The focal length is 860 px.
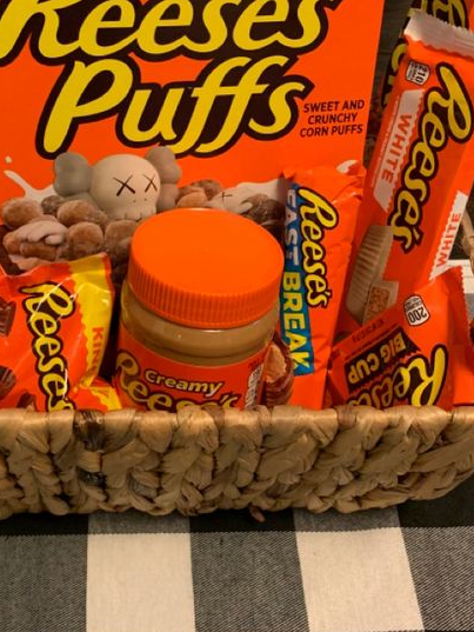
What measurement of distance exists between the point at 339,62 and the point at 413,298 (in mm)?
159

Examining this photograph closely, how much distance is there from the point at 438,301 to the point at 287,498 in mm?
149

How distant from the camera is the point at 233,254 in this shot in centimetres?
47

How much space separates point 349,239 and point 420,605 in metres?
0.23

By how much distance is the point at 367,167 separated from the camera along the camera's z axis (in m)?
0.61

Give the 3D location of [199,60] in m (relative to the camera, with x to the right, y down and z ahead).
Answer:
(-0.02, -0.16, 0.53)

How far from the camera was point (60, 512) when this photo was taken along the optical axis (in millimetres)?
517

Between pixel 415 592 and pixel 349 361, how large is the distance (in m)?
0.14

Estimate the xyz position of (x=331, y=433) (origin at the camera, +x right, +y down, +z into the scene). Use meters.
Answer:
(0.05, 0.06, 0.46)

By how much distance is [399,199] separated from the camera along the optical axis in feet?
1.85

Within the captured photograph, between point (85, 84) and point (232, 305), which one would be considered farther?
point (85, 84)

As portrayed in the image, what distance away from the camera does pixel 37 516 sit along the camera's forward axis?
0.53 meters

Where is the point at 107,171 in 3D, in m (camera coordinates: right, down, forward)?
(-0.09, -0.10, 0.56)

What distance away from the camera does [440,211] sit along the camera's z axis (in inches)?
21.0

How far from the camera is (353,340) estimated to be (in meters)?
0.58

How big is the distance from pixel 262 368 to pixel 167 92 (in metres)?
0.19

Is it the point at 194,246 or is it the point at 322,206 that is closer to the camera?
the point at 194,246

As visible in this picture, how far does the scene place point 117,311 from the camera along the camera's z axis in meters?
0.56

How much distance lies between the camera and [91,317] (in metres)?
0.54

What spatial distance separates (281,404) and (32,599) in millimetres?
182

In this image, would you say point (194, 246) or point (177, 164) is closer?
point (194, 246)
